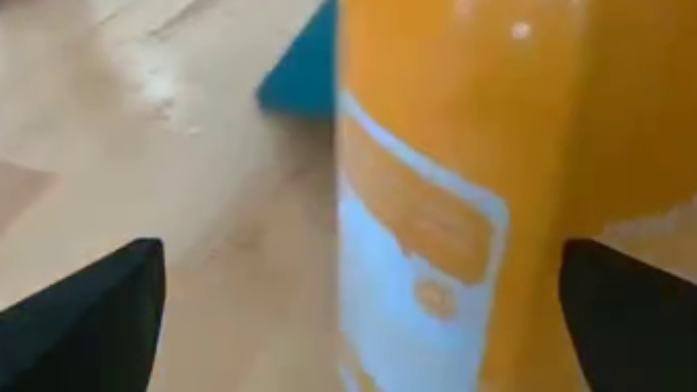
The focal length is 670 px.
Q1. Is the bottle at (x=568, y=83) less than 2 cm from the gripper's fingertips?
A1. No.

